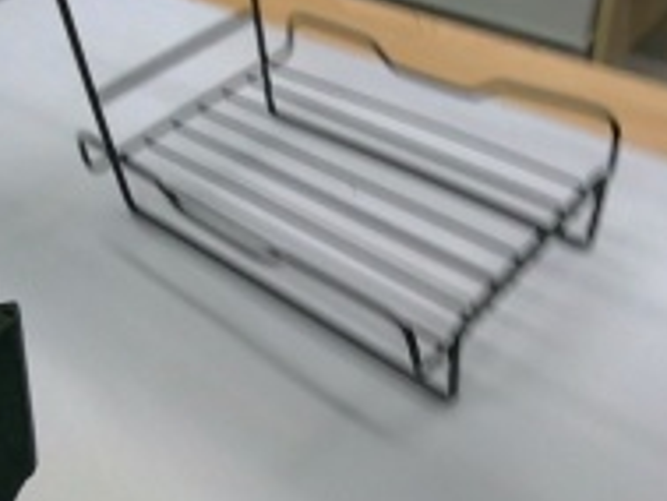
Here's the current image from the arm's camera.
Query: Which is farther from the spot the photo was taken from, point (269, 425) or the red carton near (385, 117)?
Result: I'd need a view that shows the red carton, and this one doesn't.
